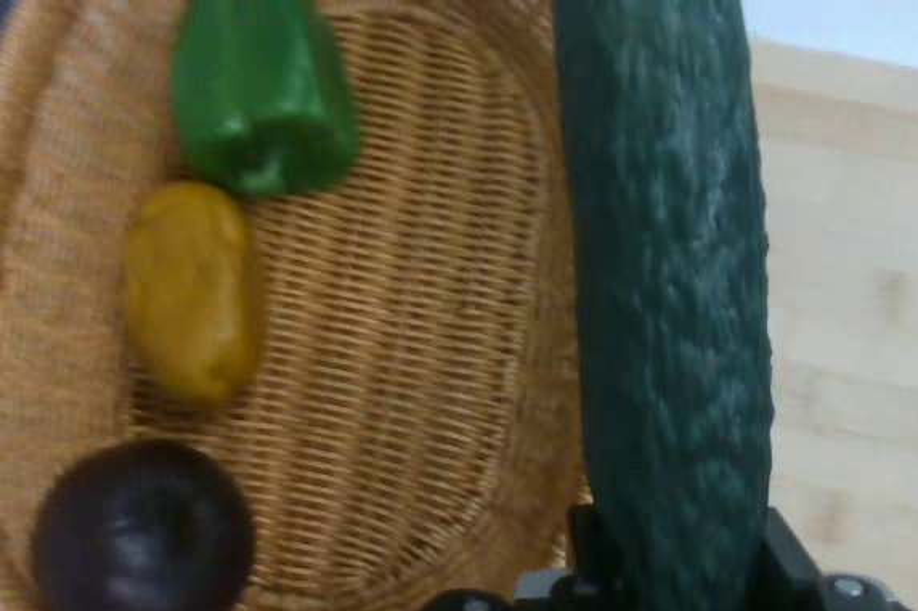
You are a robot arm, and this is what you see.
How big is the yellow fruit at [194, 287] along its longest side? Roughly is fine. Say it as you would aloud. ninety millimetres
distance from camera to the yellow fruit at [194, 287]? Roughly is fine. Say it as you would aloud. three hundred eighty-two millimetres
Can I get the width of the yellow fruit at [194, 287]? Roughly is fine. Say it as you would aloud. fifty-five millimetres
What's the straight distance from the cucumber at [668, 319] over to the basket at [416, 368]? Roughly is fine. Say it as you would aloud. two hundred eighty-eight millimetres
Depth comparison between the dark purple round fruit at [143, 546] and the basket: which is farther? the basket
Would you say the green pepper or the cucumber is farther from the camera? the green pepper
